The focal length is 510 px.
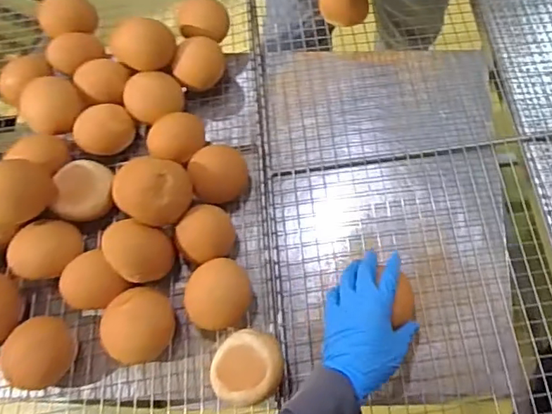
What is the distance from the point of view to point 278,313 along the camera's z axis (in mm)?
663

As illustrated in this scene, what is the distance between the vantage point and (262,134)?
0.757 metres

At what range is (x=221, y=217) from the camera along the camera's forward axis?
0.675m

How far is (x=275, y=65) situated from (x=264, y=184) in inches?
7.98

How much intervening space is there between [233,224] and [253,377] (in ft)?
0.686

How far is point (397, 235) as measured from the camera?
665 millimetres

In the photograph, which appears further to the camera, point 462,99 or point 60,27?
point 60,27

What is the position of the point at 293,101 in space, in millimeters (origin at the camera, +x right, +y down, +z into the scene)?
(30, -162, 771)

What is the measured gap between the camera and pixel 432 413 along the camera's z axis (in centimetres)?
57.8

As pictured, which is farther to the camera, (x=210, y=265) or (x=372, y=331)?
(x=210, y=265)

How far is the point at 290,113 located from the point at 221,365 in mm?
361

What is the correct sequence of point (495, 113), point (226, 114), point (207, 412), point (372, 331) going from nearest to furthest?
point (372, 331) → point (207, 412) → point (495, 113) → point (226, 114)

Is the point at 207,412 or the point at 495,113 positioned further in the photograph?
the point at 495,113

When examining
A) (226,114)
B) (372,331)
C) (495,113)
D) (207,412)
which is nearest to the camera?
(372,331)

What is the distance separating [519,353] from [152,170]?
48.8cm

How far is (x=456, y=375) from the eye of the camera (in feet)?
1.932

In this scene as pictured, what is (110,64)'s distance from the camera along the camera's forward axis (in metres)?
0.808

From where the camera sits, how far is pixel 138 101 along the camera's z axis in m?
0.782

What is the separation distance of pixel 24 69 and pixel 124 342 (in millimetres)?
434

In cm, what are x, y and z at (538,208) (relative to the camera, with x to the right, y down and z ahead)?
(35.2, 0.3, 63.2)

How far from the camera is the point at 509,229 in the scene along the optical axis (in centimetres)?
63.4

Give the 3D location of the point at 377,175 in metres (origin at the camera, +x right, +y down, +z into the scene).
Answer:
(0.143, -0.045, 0.702)

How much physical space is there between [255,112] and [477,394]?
48.6 centimetres
